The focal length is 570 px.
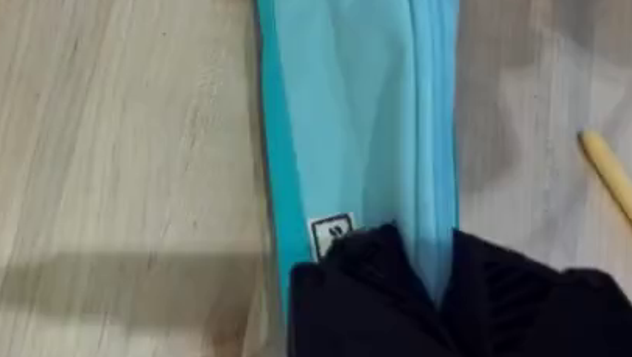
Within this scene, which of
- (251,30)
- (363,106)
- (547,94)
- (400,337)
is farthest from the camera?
(547,94)

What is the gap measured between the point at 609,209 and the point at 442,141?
16.2cm

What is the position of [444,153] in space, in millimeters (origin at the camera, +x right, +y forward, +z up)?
(40, 182, 8)

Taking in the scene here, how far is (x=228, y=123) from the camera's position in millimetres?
268

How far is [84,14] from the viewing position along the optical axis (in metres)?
0.266

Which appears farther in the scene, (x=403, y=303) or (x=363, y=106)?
(x=363, y=106)

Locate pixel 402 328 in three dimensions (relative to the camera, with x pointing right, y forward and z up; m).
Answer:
(0.021, 0.140, -0.037)

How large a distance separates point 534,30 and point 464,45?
0.042m

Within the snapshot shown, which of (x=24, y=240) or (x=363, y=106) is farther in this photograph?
(x=24, y=240)

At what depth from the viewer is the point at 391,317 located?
14.3 cm

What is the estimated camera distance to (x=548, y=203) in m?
0.293

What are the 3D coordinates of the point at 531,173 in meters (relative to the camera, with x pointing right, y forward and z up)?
(0.109, 0.295, 0.002)

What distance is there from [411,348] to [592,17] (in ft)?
0.870

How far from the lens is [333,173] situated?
8.13 inches

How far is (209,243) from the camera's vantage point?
0.253m

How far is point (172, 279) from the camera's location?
24.6 centimetres

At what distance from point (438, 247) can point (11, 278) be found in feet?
0.582

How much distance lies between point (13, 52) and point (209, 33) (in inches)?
3.57

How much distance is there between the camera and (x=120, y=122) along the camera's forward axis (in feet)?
0.844

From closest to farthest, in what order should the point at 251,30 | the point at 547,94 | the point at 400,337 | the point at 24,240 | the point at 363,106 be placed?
1. the point at 400,337
2. the point at 363,106
3. the point at 24,240
4. the point at 251,30
5. the point at 547,94

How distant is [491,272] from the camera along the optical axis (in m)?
0.162

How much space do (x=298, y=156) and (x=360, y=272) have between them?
0.212 feet

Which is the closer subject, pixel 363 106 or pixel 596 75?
pixel 363 106
